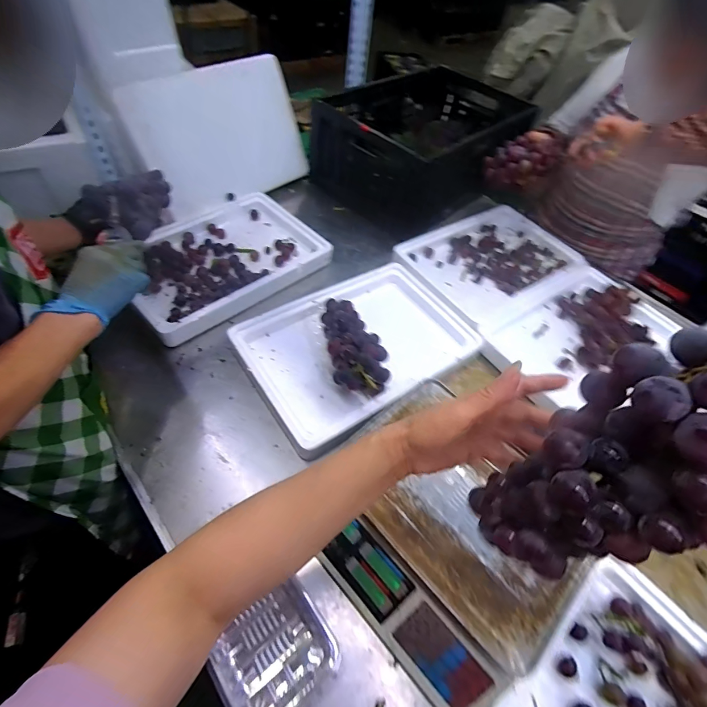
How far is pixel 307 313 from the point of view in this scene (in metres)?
0.839

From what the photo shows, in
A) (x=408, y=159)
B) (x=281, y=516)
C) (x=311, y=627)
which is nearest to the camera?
(x=281, y=516)

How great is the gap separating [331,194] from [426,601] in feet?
3.508

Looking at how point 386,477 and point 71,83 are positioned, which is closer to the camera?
point 386,477

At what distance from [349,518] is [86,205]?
66.8cm

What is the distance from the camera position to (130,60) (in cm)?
83.1

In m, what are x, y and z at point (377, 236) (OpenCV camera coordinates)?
(0.072, -0.349, 1.154)

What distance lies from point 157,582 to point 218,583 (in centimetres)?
4.4

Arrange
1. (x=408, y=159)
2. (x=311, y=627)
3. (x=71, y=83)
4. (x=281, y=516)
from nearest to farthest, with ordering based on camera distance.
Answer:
1. (x=281, y=516)
2. (x=311, y=627)
3. (x=71, y=83)
4. (x=408, y=159)

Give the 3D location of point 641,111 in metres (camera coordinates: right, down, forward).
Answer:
(0.674, -0.568, 0.905)

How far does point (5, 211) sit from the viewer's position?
1.542ft

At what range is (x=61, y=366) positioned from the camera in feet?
1.442

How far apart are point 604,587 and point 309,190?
1223 mm

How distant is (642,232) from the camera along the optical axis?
104.1 centimetres

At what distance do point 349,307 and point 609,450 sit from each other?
61.1 centimetres

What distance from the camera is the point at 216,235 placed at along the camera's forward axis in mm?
1004

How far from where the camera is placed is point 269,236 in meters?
1.073

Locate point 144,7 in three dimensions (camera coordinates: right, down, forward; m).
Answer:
(-0.442, -0.730, 0.815)

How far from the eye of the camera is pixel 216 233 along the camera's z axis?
100.6cm

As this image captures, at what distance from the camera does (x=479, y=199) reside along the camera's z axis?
1239 mm

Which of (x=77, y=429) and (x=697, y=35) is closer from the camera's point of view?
(x=77, y=429)

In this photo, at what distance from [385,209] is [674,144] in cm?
64.0

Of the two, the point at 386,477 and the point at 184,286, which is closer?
the point at 386,477
